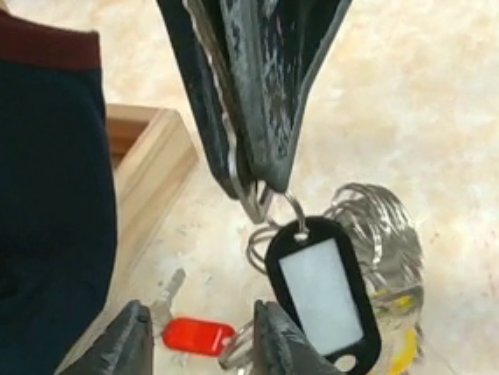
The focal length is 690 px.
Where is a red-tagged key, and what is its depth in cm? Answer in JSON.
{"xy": [184, 335], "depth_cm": 42.0}
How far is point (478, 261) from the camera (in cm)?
39.1
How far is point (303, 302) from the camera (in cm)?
16.5
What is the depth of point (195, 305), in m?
0.437
